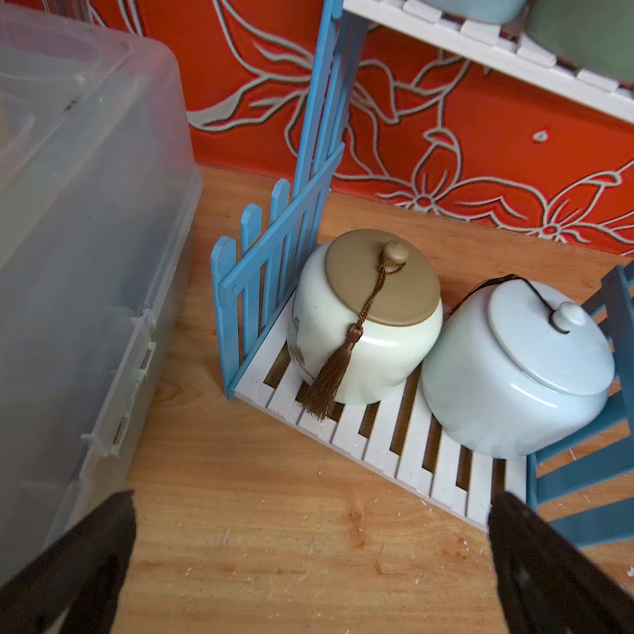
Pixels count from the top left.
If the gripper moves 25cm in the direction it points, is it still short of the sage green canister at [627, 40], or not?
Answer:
No.
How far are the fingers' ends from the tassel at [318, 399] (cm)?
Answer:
20.6cm.
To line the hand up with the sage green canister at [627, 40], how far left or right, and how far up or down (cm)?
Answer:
14.9cm to the right and 11.7cm up.
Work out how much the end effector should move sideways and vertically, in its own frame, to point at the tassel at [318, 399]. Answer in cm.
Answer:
0.9cm to the right and 11.3cm down.
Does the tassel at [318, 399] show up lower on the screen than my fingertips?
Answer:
No.
